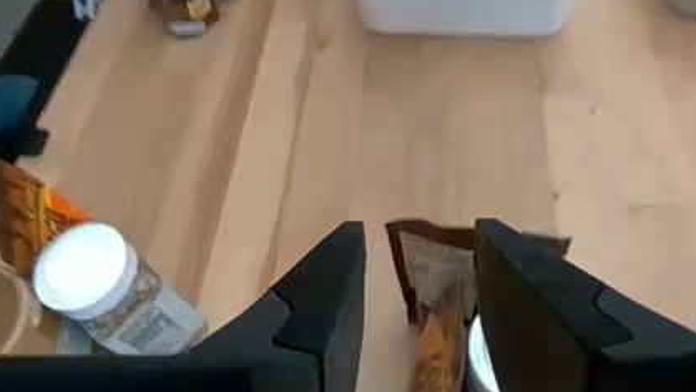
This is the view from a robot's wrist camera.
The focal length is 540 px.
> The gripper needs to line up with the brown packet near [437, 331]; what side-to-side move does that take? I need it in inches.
0.8 in to the right
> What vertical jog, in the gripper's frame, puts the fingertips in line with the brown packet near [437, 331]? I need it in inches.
4.0 in down
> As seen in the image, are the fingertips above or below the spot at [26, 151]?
below
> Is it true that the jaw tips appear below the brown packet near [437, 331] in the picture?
no
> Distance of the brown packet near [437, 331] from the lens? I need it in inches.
around 9.3 in
